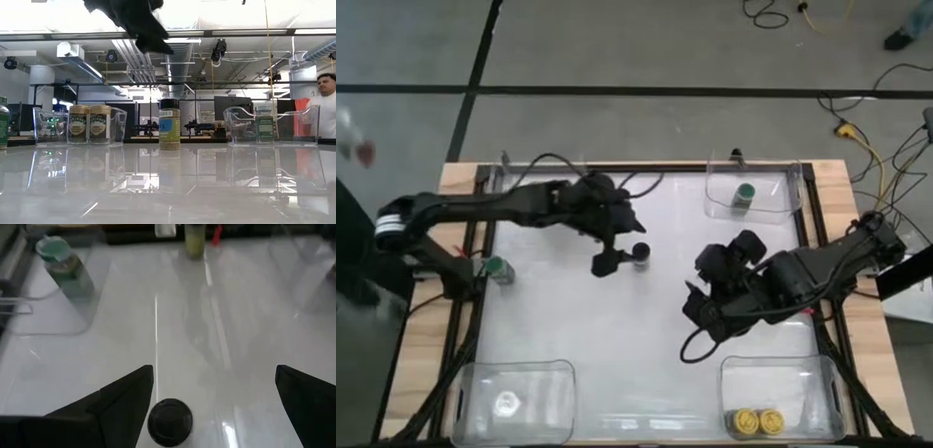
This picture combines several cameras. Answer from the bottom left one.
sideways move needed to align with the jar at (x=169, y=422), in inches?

1.4 in left

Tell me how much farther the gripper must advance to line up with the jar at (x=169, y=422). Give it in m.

about 0.055 m

